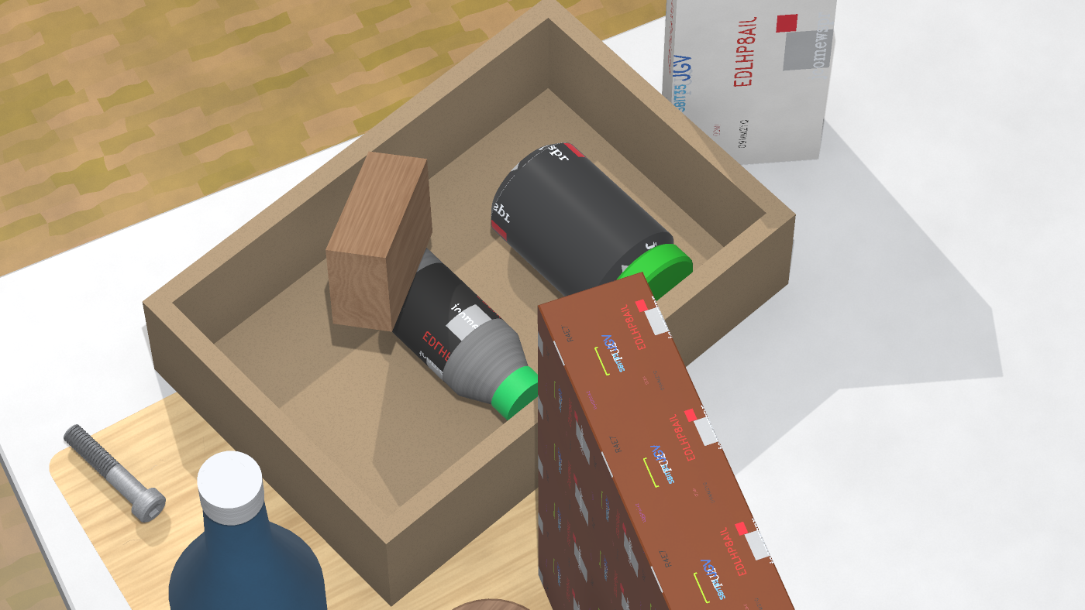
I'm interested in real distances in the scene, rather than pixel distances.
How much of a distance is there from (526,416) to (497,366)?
0.196 feet

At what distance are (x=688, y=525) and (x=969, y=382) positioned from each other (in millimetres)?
413

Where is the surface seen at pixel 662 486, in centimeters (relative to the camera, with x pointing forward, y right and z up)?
(176.2, 5.5, -8.4)

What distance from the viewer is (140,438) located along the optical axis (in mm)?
2106

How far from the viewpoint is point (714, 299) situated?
6.855 ft

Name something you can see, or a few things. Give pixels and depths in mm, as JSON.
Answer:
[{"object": "bolt", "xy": [116, 474], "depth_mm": 2077}, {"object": "jar", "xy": [582, 225], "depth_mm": 2097}]

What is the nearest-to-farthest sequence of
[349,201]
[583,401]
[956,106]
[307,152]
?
[583,401]
[349,201]
[956,106]
[307,152]

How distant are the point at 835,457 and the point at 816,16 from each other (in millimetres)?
243

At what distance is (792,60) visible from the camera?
210.7 cm

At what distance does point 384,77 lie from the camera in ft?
10.165

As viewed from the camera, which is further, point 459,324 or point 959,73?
point 959,73

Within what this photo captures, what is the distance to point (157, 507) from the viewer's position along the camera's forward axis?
2.077 meters

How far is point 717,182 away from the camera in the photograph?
211.7 centimetres

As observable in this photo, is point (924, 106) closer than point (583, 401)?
No

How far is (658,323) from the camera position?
1806 mm

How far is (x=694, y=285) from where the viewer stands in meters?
2.068

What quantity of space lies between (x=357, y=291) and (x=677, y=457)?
32.9 centimetres

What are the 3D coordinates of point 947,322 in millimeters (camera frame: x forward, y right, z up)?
(2144, 228, -10)
